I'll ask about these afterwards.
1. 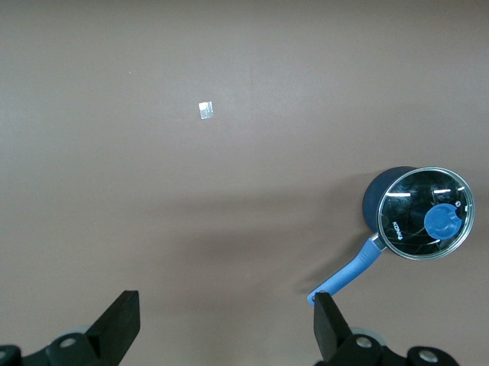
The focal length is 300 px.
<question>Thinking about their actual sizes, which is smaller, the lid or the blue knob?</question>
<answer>The blue knob</answer>
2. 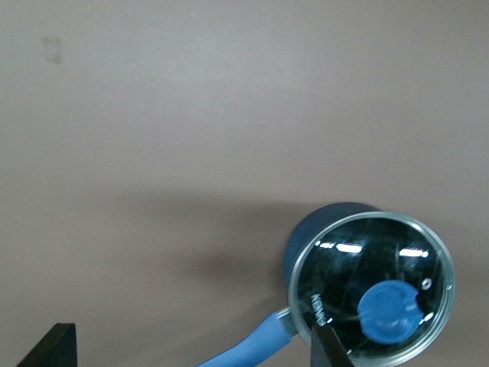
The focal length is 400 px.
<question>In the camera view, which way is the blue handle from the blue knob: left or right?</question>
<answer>Left</answer>
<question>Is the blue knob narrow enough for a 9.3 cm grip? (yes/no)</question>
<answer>Yes</answer>
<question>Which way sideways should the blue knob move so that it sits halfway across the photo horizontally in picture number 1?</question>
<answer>Left</answer>
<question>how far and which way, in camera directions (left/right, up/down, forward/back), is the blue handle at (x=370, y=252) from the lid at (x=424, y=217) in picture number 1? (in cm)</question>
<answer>Left by 6.6 cm / down by 6.8 cm / forward by 5.5 cm</answer>
